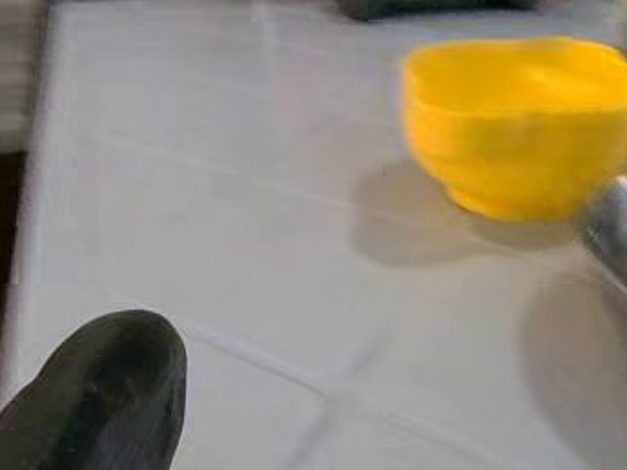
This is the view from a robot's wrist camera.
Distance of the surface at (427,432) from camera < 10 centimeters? No
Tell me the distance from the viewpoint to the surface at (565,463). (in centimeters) 19.2 centimeters
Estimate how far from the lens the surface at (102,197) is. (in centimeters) 34.7 centimeters
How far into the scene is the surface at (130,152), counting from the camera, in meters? 0.392 meters
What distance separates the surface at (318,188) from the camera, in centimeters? 35.2 centimeters
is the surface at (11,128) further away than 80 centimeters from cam No
